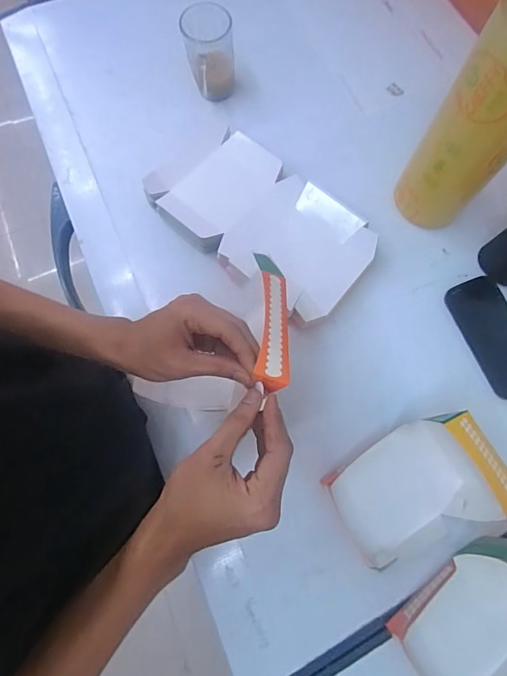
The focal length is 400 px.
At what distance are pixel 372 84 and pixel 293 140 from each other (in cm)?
18.8

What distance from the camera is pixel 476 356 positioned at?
21.87 inches

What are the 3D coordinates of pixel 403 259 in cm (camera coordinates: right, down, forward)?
(23.2, -12.5, 59.4)

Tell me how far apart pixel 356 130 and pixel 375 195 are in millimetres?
135

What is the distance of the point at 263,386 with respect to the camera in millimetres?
360

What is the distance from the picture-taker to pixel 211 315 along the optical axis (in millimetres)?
357

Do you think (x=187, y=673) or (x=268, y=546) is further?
(x=187, y=673)

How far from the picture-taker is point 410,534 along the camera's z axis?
1.660 ft

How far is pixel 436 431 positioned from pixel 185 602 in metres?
1.77

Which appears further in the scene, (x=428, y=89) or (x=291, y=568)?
(x=428, y=89)

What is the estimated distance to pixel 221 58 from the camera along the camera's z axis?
1.886 feet

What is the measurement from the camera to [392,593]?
499mm

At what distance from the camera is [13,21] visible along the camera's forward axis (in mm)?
704

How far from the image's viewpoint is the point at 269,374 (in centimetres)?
35.6

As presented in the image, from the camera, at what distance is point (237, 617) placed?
20.41 inches

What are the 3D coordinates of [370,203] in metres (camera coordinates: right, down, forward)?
(0.191, -0.220, 0.614)

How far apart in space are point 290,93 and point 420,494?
2.169 ft

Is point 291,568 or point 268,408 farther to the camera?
point 291,568

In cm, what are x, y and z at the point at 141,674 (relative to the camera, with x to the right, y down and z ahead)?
(-42.6, 130.2, 183.8)

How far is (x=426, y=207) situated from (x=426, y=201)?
13 mm

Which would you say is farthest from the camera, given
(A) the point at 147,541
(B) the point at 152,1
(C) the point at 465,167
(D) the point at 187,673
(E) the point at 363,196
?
(D) the point at 187,673

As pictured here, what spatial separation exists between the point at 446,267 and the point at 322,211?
8.28 inches

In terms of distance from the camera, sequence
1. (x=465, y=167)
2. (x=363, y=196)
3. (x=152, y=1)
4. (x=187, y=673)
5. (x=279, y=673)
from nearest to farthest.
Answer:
(x=465, y=167) → (x=279, y=673) → (x=363, y=196) → (x=152, y=1) → (x=187, y=673)
